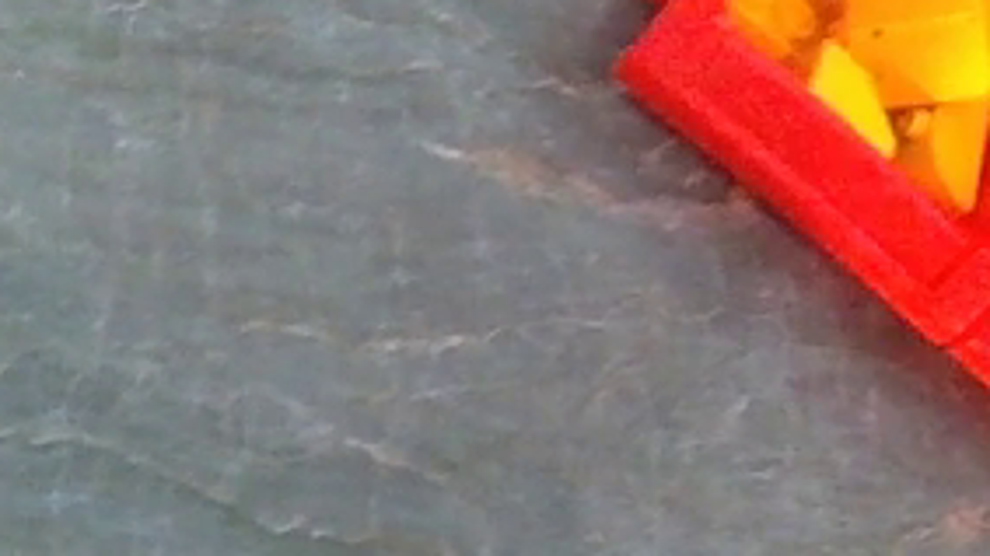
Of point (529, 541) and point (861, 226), point (529, 541) is lower.
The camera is 268 millimeters above the table.
